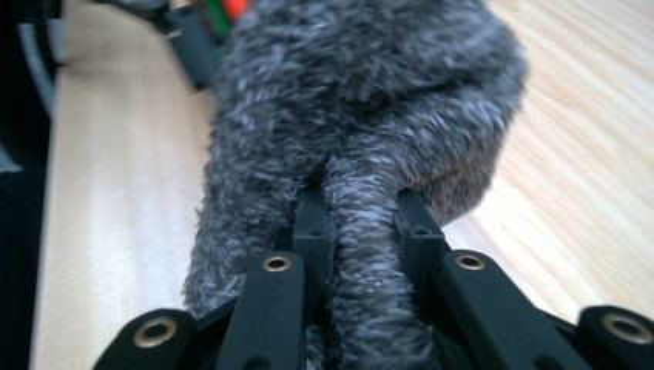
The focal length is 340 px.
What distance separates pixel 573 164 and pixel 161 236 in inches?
10.24

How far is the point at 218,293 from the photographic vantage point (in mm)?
88

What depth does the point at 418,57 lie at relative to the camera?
8.3cm

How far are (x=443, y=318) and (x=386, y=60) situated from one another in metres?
0.060

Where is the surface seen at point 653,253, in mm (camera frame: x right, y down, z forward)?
(184, 39, 188)

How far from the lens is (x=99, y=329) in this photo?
14.8 cm

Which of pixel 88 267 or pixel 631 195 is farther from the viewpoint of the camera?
pixel 631 195

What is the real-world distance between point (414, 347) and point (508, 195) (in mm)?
167

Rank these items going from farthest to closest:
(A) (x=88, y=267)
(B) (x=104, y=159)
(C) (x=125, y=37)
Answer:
(C) (x=125, y=37) > (B) (x=104, y=159) > (A) (x=88, y=267)

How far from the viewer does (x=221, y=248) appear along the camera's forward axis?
9.0 cm

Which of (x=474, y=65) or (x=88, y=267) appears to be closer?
(x=474, y=65)

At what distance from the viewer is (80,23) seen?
0.282 meters

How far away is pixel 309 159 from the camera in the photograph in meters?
0.090

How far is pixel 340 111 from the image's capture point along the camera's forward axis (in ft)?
0.284

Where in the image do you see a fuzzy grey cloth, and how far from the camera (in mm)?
(363, 114), 89 mm

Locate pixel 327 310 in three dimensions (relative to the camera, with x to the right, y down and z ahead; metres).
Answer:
(0.000, 0.029, 0.077)

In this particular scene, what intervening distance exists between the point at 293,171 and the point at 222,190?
20mm

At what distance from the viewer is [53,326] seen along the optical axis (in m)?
0.148
